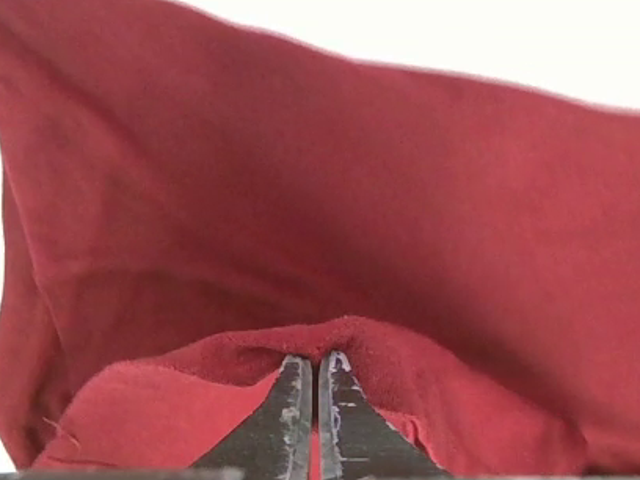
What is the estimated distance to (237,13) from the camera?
0.243 m

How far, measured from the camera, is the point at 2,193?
261mm

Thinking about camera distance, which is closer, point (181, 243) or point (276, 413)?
point (276, 413)

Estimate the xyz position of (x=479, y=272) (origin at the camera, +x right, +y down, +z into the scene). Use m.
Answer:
(0.067, 0.014, 0.258)

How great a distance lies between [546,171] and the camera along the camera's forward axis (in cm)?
24.8

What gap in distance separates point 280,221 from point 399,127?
0.061 metres

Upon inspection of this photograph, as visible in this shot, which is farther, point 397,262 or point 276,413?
point 397,262

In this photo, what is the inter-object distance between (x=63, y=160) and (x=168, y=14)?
0.232ft

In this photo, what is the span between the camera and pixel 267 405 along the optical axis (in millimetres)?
107

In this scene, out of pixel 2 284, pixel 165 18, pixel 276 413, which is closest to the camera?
pixel 276 413

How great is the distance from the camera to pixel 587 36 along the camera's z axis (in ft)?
0.786

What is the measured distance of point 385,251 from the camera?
10.21 inches

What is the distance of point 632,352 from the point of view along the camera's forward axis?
0.262 meters

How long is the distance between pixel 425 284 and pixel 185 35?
138 mm

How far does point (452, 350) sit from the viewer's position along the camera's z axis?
26.8cm

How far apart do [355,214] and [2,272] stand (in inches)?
6.29

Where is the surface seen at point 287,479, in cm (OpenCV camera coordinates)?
(-0.4, 3.0, 7.5)

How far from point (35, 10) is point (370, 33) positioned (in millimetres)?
127

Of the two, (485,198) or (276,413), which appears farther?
(485,198)

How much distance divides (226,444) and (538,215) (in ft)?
0.648

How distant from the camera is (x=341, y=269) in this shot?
0.263 metres

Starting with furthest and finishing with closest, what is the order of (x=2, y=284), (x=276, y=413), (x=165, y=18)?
(x=2, y=284) > (x=165, y=18) > (x=276, y=413)

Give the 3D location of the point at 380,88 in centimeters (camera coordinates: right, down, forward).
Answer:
(2.4, -5.8, 24.4)
